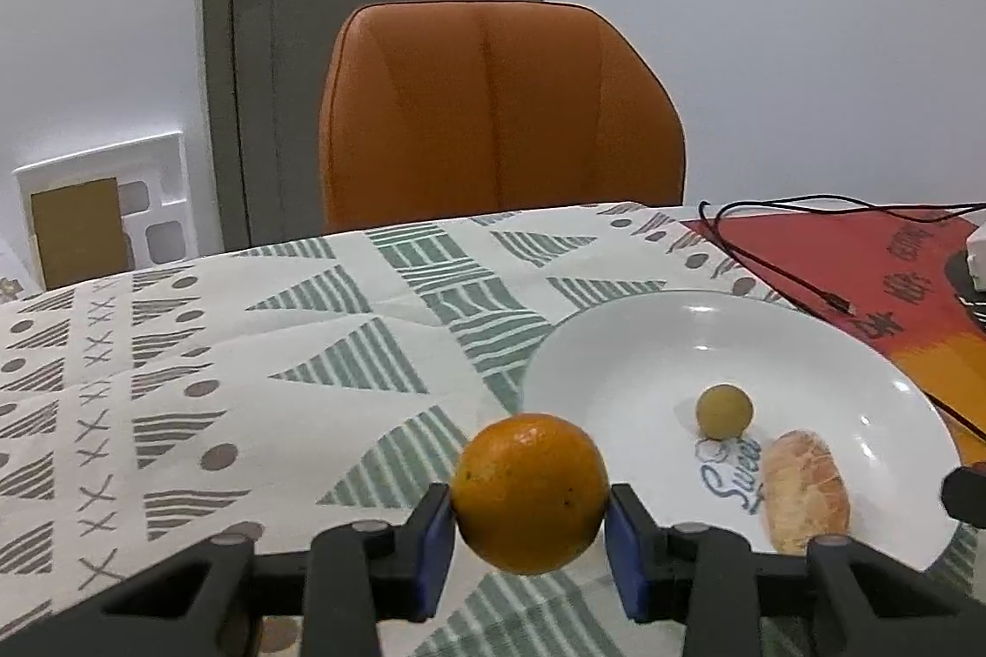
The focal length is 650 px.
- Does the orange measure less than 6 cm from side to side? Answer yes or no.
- Yes.
